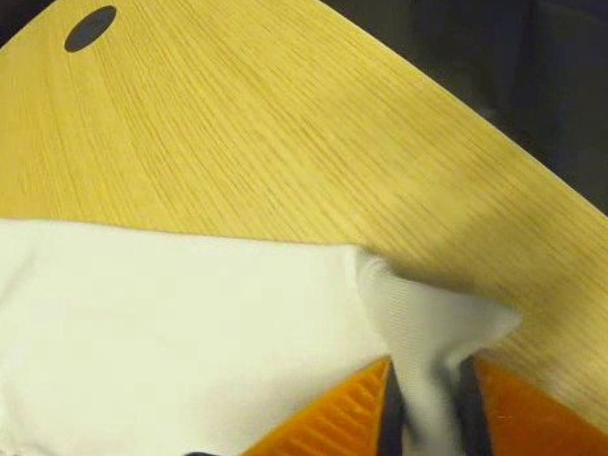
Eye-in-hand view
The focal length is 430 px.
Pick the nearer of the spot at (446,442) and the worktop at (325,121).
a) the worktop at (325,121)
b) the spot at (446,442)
b)

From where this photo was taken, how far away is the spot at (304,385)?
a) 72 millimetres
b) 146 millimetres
b)

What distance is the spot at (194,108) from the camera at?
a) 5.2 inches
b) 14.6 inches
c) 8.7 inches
c)

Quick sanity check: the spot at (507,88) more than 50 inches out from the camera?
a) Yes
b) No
b)

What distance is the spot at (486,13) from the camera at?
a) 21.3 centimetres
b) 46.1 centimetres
b)

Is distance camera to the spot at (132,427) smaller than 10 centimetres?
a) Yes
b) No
b)

